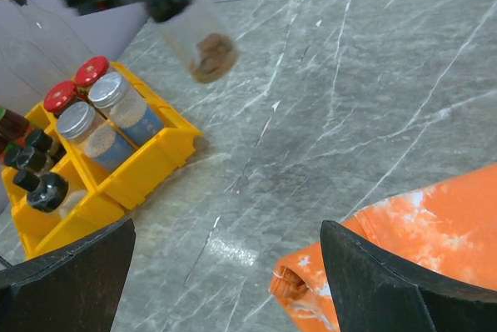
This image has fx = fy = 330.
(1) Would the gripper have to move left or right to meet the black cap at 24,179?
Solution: left
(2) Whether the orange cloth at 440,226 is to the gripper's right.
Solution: yes
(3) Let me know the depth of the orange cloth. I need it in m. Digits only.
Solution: 0.308
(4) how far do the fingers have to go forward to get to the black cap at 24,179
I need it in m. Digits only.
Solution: 0.202
